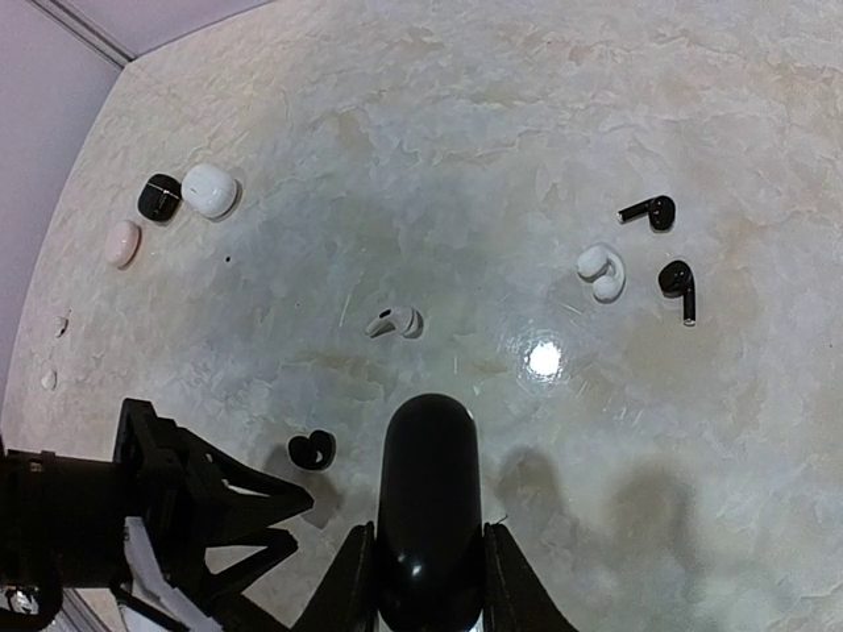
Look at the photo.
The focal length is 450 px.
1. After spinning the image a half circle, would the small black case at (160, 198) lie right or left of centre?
Right
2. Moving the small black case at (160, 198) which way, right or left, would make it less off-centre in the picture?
Right
